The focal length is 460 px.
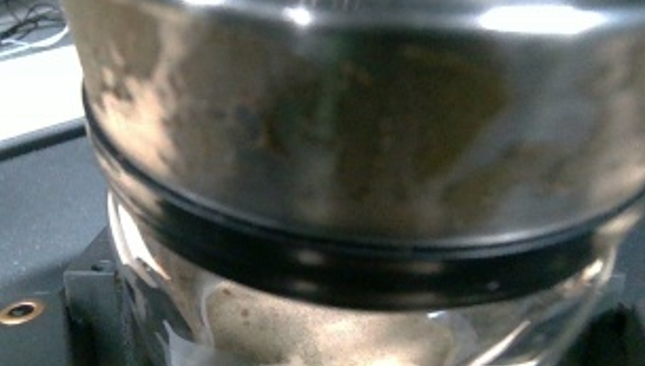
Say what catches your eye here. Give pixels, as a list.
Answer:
- clear glass spice jar (360, 208)

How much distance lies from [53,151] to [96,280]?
0.15 m

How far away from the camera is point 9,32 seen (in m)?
1.58

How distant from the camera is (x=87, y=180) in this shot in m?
0.18

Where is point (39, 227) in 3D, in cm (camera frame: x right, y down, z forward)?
(-10.5, 1.6, 16.0)

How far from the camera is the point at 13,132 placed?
8.76 inches

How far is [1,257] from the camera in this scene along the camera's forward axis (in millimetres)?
149

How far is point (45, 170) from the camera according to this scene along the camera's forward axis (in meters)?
0.18

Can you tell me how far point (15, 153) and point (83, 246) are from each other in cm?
7.0

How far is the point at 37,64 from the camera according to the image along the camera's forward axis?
10.90 inches

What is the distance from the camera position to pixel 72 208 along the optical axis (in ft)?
0.55

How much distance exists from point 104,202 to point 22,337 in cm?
12.0

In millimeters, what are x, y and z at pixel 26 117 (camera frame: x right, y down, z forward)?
(-160, -36, 234)

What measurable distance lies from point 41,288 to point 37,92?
160 mm

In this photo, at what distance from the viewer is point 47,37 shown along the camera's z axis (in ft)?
5.12
